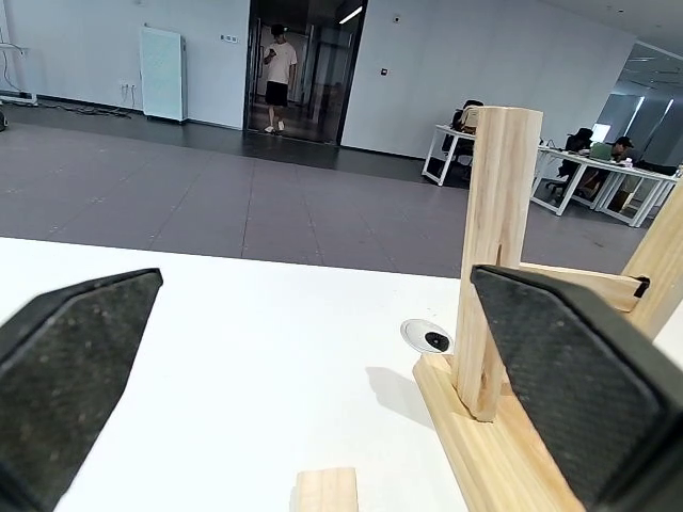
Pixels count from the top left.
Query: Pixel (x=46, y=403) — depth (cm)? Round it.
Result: I'd estimate 5 centimeters.
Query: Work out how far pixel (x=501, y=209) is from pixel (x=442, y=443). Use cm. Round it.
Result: Straight line: 18 centimeters.
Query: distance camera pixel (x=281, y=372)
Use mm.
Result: The depth is 289 millimeters.
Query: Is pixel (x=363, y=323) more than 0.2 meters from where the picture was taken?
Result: Yes.
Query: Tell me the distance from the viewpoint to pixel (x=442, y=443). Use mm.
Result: It's about 251 millimeters away.
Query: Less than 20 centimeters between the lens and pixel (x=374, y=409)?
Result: No.
